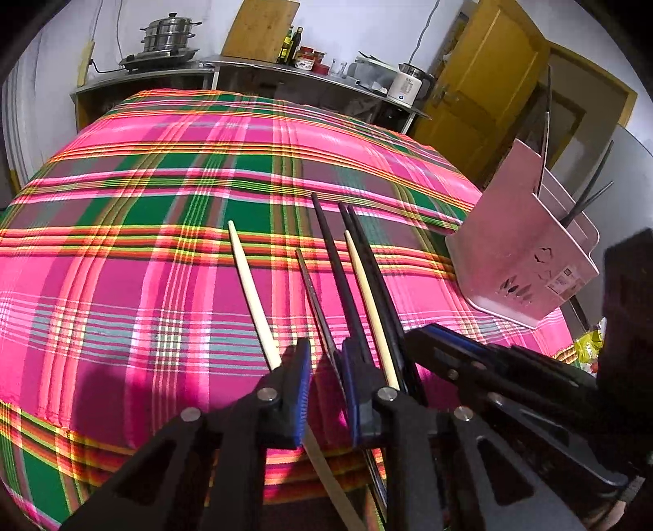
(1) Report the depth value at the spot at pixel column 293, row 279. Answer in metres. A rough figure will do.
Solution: 0.15 metres
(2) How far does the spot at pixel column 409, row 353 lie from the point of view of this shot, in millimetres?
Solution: 133 millimetres
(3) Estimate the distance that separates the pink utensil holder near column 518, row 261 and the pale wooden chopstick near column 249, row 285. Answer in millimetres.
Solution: 199 millimetres
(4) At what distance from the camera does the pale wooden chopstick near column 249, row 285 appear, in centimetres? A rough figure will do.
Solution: 14 centimetres
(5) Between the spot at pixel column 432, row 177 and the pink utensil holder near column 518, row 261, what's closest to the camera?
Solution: the pink utensil holder near column 518, row 261
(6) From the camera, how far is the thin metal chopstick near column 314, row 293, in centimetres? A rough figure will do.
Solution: 15 centimetres
